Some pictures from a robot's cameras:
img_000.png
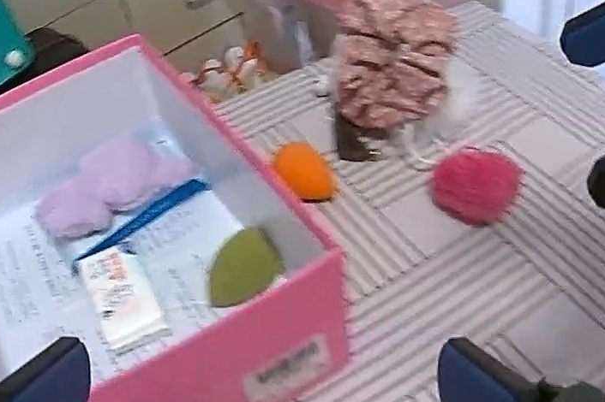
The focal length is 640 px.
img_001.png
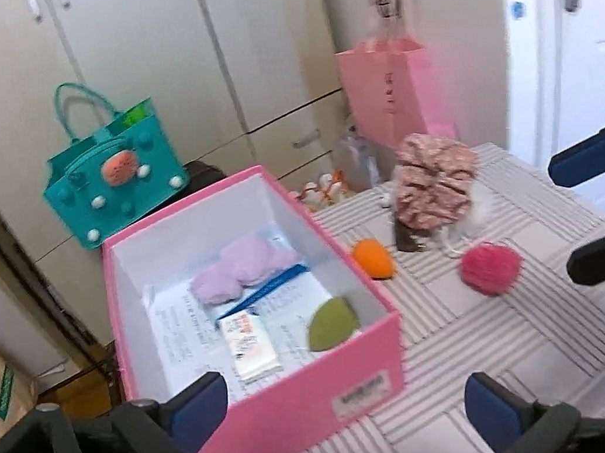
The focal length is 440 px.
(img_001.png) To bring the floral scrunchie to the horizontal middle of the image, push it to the left.
